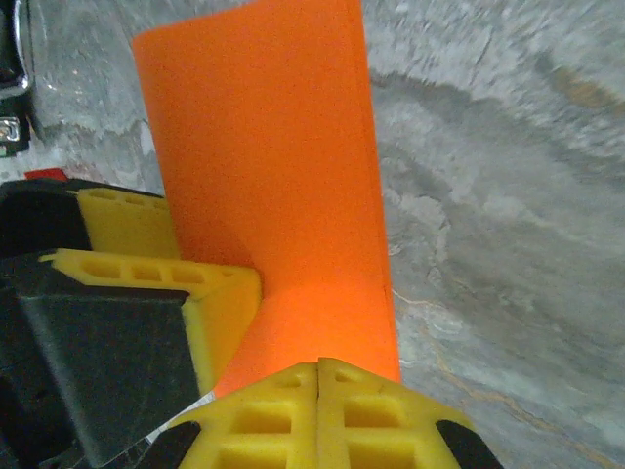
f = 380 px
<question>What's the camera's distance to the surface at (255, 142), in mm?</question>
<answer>123 millimeters</answer>
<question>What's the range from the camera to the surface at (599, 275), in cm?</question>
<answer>7.3 centimeters</answer>
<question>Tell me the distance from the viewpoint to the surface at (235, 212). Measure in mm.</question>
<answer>137 millimeters</answer>
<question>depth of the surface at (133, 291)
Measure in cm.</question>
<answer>9.9 centimeters</answer>
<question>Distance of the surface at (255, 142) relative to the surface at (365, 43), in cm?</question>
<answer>4.6 centimeters</answer>
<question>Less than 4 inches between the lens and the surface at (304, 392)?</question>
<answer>Yes</answer>
